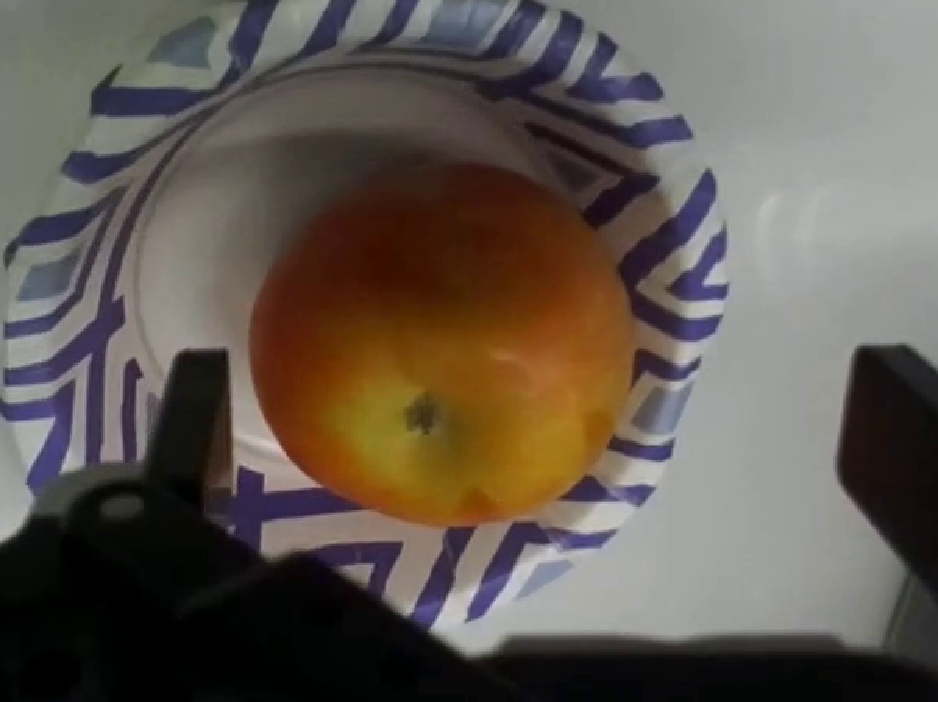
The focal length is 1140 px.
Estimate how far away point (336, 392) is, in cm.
21.1
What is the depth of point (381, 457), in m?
0.213
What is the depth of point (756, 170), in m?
0.265
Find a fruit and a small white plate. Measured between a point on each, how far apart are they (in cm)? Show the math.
Fruit: pixel (444, 343), depth ≈ 20.4 cm
Small white plate: pixel (52, 278), depth ≈ 20.4 cm
Gap in the image plane ≈ 7.1 cm
Depth gap = 20.4 − 20.4 = 0.0 cm
Total distance = √(gap in the image plane² + depth gap²) = √(7.1² + 0.0²) = 7.1 cm
